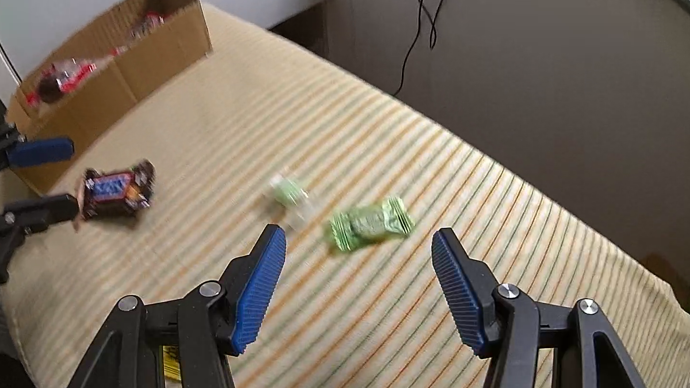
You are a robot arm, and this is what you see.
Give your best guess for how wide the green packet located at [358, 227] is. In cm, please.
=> 2.3
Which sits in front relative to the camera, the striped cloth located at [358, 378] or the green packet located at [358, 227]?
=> striped cloth
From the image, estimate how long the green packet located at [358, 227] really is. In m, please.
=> 0.048
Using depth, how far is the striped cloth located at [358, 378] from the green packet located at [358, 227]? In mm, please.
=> 88
